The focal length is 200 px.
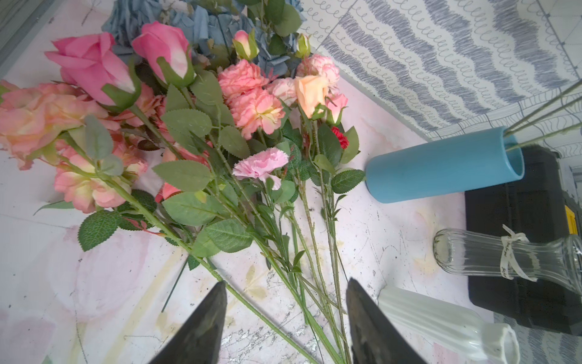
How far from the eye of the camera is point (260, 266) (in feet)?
1.01

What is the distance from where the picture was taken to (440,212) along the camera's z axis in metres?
0.56

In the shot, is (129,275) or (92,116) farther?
(129,275)

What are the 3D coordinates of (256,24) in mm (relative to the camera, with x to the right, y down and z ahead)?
(-43, -201, 286)

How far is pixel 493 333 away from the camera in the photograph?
26.3cm

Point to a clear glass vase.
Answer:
(491,257)

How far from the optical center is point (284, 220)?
1.115 feet

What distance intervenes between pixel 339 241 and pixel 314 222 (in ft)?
0.26

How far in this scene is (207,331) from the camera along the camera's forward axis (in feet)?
0.24

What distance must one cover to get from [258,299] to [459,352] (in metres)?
0.29

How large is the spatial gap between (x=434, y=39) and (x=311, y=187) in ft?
1.14

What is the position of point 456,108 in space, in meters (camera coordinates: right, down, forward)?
(0.424, -0.159, 0.506)

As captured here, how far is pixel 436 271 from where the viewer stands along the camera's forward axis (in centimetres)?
50.8

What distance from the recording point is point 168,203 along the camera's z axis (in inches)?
8.64

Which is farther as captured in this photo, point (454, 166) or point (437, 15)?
point (437, 15)

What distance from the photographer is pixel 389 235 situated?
0.45m

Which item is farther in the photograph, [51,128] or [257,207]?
[257,207]

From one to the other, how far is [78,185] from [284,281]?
24.7 cm
